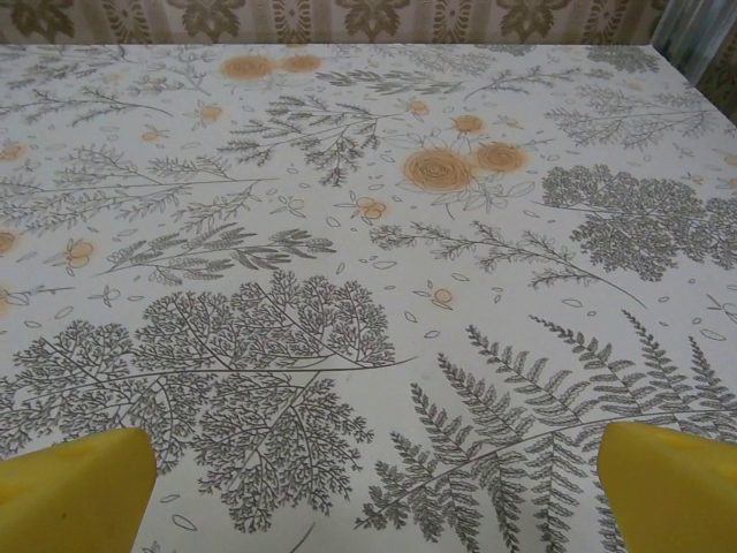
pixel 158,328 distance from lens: 7 inches.
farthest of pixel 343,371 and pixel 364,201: Pixel 364,201.
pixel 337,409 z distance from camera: 7 inches.
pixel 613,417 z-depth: 7 inches.
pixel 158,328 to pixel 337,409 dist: 3 inches.
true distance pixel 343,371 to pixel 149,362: 3 inches.
